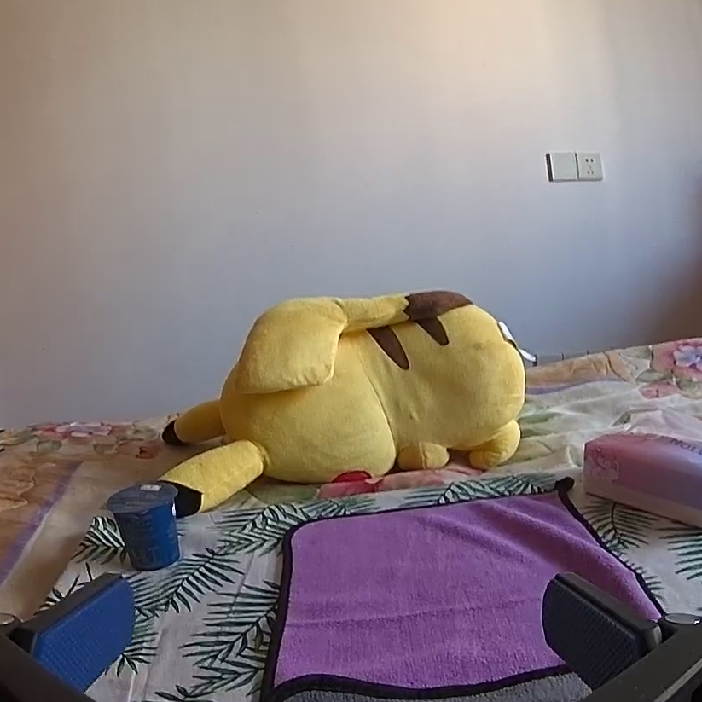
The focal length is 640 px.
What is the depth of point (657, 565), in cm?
46.2
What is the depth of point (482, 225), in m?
1.65
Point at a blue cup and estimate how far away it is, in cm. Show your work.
Location: (145, 524)
Opposite edges: (139, 485), (150, 571)
Apparent size = √((150 - 139)² + (571 - 485)²) = 87 px
Actual size ≈ 7.9 cm
Distance from the camera = focal length × actual size / apparent size = 640 × 7.9 / 87 = 58.1 cm
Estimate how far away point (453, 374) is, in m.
0.74
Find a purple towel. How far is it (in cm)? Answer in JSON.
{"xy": [422, 583], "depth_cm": 48.4}
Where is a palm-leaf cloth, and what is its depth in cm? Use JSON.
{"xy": [200, 609], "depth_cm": 48.4}
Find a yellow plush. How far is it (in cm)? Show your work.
Location: (380, 387)
Opposite edges: (333, 298), (359, 471)
Apparent size = √((359 - 333)² + (471 - 298)²) = 175 px
Actual size ≈ 20.9 cm
Distance from the camera = focal length × actual size / apparent size = 640 × 20.9 / 175 = 76.4 cm
